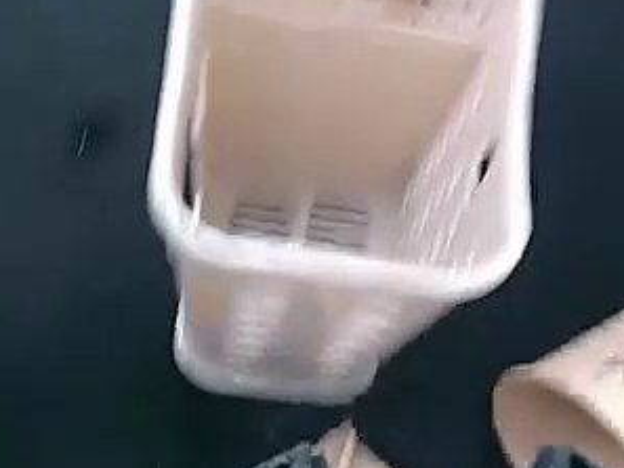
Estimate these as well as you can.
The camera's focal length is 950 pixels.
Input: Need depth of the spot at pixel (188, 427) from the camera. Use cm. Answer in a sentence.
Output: The spot at pixel (188, 427) has a depth from the camera of 32.9 cm.
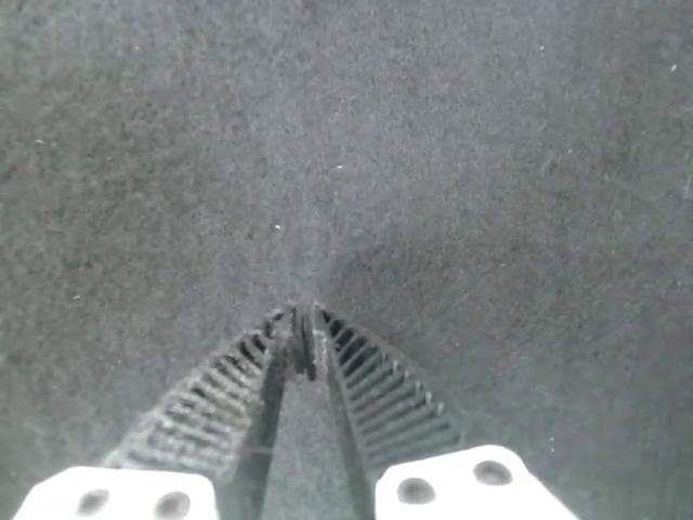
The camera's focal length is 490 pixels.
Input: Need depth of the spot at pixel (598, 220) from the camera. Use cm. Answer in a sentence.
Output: The spot at pixel (598, 220) has a depth from the camera of 14.4 cm.
